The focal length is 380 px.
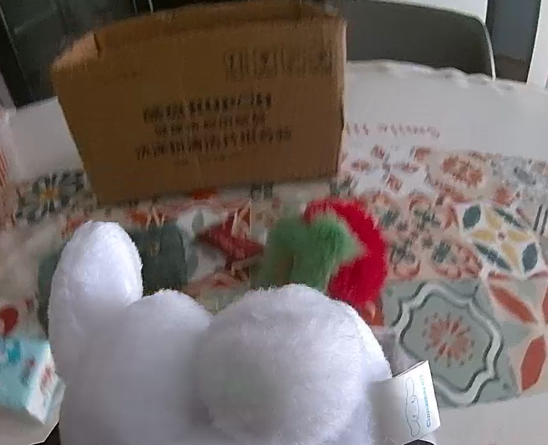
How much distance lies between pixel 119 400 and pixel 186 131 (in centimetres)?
26.5

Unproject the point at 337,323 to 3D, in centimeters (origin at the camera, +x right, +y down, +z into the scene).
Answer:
(1.3, 2.0, 7.6)

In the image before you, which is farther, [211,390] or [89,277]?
[89,277]

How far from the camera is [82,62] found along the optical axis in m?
0.249

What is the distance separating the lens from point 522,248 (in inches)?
11.82

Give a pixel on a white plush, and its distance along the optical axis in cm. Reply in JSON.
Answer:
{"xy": [216, 401], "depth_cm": 6.8}

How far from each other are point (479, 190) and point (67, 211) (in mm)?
428

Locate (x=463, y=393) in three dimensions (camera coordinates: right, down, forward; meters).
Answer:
(0.126, 0.102, 0.206)

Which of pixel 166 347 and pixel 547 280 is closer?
pixel 166 347

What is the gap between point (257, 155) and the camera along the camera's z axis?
33.4 centimetres

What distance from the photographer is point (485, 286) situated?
269 millimetres

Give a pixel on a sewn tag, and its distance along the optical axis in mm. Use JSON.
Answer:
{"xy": [411, 401], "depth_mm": 77}

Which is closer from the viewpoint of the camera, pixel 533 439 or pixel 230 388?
pixel 230 388

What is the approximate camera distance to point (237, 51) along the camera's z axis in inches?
10.52

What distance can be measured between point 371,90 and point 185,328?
538 mm

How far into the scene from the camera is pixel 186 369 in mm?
76

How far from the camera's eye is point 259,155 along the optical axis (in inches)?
13.13

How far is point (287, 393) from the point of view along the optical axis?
0.065m

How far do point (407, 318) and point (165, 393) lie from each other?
216mm
